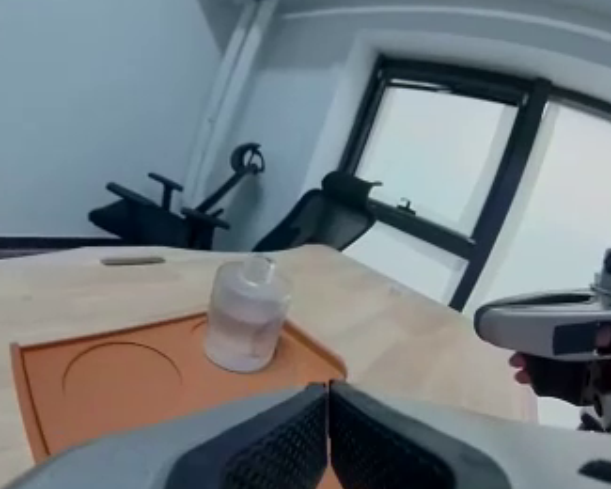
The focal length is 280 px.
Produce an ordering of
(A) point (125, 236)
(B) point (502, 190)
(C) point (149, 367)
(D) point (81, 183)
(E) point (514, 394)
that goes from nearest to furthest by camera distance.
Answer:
(C) point (149, 367), (E) point (514, 394), (B) point (502, 190), (A) point (125, 236), (D) point (81, 183)

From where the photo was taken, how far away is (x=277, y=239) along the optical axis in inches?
52.45

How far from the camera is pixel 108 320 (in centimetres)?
30.7

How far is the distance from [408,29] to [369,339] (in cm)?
142.6

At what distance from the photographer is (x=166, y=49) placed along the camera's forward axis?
1559 mm

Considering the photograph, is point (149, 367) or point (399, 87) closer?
point (149, 367)

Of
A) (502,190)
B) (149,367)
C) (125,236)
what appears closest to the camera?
(149,367)

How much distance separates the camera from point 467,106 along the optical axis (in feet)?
4.121

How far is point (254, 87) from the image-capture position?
5.765 ft

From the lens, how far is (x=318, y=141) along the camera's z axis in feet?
4.744

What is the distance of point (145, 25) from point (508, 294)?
2545 millimetres

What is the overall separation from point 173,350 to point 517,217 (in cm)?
144.2

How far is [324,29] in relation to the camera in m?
1.426

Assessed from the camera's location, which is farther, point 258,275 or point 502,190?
point 502,190

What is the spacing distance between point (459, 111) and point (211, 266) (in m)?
1.426

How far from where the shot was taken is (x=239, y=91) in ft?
5.256

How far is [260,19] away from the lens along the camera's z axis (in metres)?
1.473

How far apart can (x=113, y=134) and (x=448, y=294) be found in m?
2.182

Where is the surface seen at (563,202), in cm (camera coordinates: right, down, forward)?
(116.1, -19.2, 100.7)

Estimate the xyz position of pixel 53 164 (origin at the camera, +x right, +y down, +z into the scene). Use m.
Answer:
(-1.533, -0.483, 1.378)

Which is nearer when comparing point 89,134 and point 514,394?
point 514,394

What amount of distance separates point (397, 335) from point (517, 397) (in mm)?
258

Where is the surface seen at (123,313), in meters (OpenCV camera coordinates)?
(-0.238, 0.089, 0.332)
